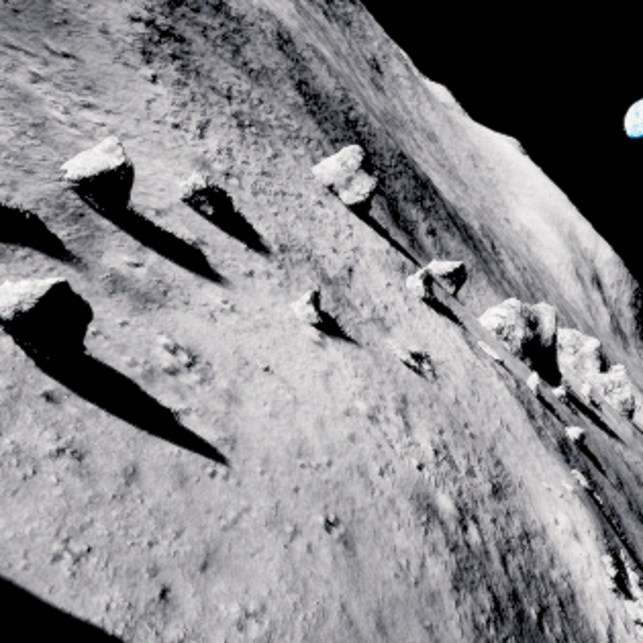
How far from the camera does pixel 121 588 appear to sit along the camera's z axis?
1040cm

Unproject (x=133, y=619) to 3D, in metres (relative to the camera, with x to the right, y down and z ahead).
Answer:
(-2.40, 3.88, 10.14)

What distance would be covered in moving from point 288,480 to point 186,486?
3.39 metres

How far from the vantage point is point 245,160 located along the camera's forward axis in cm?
4706

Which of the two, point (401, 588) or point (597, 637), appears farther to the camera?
point (597, 637)

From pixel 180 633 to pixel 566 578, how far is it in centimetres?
2121

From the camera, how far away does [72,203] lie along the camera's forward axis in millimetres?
22379

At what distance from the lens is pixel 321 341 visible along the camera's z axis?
92.7ft

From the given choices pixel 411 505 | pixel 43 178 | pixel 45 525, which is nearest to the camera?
pixel 45 525

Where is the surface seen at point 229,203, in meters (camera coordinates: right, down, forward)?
(-4.39, -6.02, 32.95)

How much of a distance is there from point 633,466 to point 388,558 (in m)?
70.8

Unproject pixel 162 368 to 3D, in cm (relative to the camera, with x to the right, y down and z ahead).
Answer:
(-361, 95, 1662)

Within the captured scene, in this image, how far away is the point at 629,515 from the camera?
53.1 metres

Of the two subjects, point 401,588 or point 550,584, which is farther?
point 550,584

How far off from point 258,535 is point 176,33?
51295 millimetres

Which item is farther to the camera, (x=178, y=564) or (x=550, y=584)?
(x=550, y=584)

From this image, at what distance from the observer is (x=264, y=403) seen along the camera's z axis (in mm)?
18892

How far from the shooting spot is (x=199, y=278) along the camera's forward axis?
24.7 m

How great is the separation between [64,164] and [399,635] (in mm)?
18351

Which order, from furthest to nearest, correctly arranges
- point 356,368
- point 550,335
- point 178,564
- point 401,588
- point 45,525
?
point 550,335 > point 356,368 > point 401,588 > point 178,564 > point 45,525

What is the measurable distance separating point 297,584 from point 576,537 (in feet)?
72.5

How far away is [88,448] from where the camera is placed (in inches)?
482

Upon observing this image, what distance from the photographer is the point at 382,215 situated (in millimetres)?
74128
